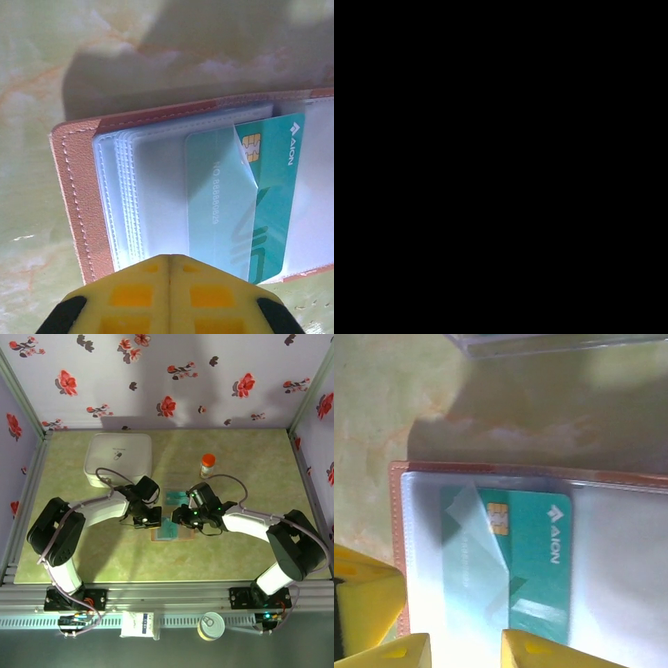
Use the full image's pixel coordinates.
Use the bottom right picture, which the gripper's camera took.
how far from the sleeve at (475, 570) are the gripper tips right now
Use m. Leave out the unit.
0.057
